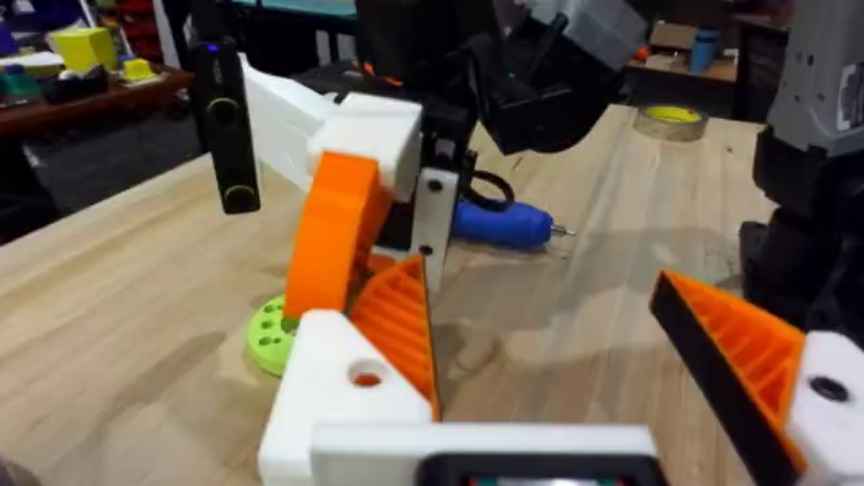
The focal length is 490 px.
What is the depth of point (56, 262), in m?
0.50
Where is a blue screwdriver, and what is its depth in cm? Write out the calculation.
Position in the image: (520, 228)
Edges: (510, 247), (517, 203)
Apparent size = √((517 - 510)² + (247 - 203)²) = 45 px
True size ≈ 4.5 cm
Distance = focal length × true size / apparent size = 490 × 4.5 / 45 = 49.0 cm
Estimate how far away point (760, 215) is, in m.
0.57
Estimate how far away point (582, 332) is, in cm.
41.1
